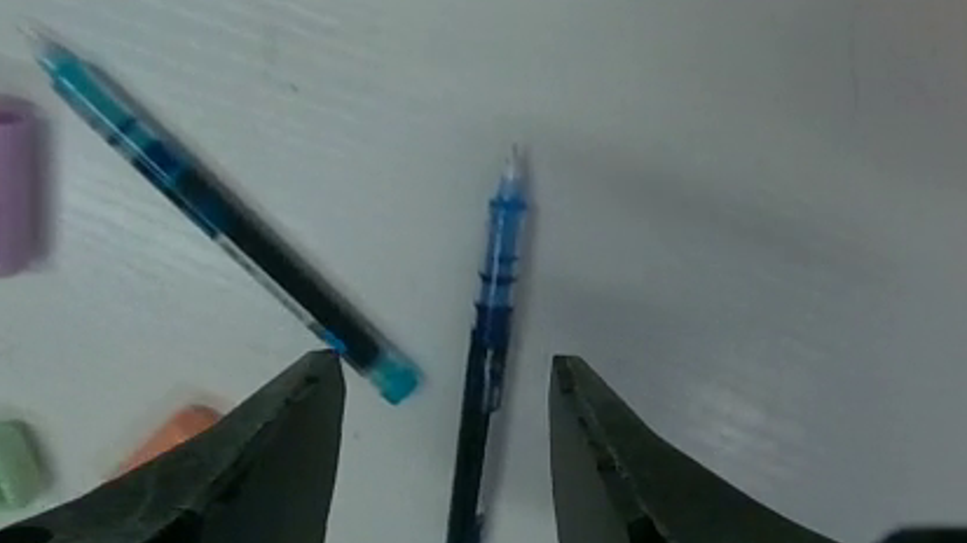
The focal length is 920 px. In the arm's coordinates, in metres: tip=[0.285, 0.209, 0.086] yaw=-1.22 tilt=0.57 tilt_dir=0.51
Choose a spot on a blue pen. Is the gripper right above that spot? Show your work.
Blue pen: pixel (511, 204)
Spot straight below the gripper: (485, 252)
Gap right in the picture ≈ 0.005 m
Gap up in the picture ≈ 0.012 m
Picture right, in the arm's axes = (cos(yaw), sin(yaw)) = (cos(-1.22), sin(-1.22)) = (0.344, -0.939)
Picture up, in the arm's axes = (-sin(yaw), cos(yaw)) = (0.939, 0.344)
Move = gap right × picture right + gap up × picture up = 0.005 × (0.344, -0.939) + 0.012 × (0.939, 0.344) = (0.013, -0.001) m
Target = tip + move = (0.285, 0.209) + (0.013, -0.001) = (0.298, 0.208) m
Distance to move = √(0.013² + (-0.001)²) = 0.013 m
Lined up (within 0.02 m)? 0.013 < 0.02, so yes
